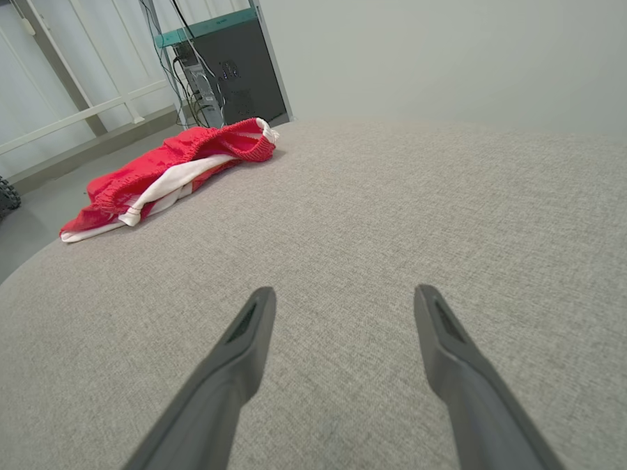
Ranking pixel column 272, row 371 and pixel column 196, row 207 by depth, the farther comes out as pixel column 196, row 207.
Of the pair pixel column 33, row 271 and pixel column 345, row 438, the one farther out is pixel column 33, row 271.
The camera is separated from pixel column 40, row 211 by 54.7 in.
